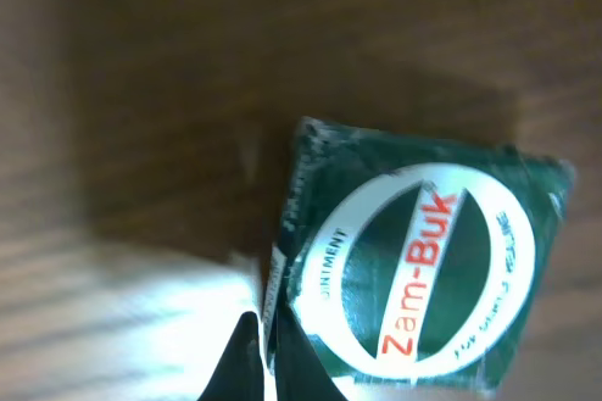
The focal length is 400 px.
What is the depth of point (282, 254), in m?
0.09
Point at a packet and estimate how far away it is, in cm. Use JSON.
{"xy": [423, 218], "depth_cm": 8.3}
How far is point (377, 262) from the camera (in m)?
0.08
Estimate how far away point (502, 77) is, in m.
0.11
